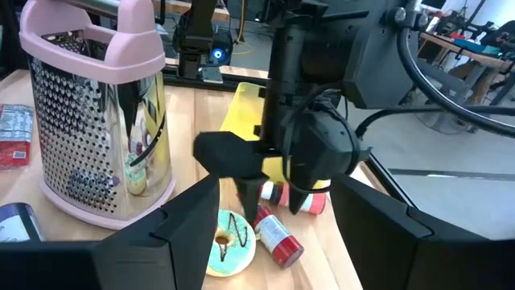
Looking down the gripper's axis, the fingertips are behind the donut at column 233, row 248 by 14.2cm.
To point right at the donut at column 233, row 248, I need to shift 3.6cm to the left and 16.3cm down.
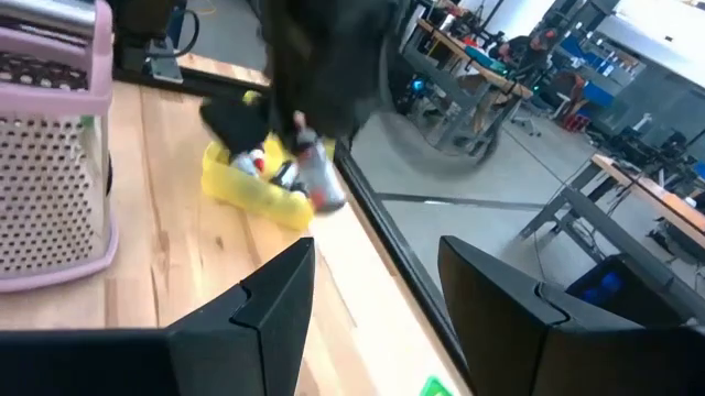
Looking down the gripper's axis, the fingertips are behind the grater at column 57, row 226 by 18.4cm.
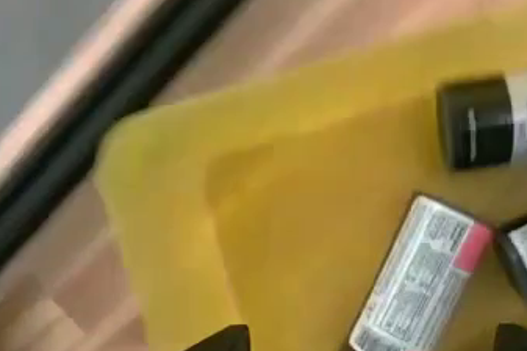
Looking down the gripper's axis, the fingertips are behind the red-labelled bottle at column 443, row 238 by 7.6cm.
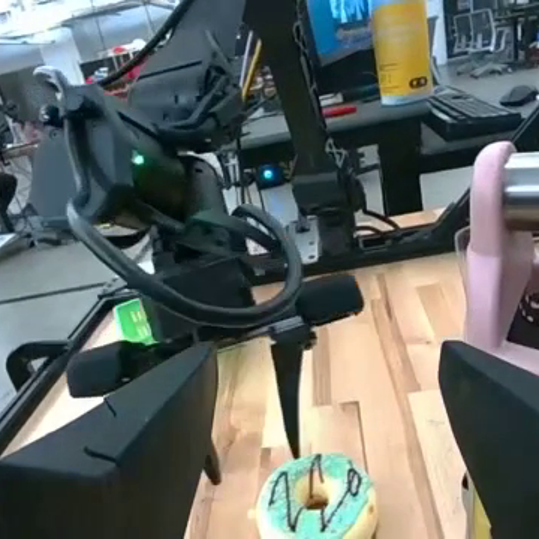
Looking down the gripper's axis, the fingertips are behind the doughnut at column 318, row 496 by 16.8cm.
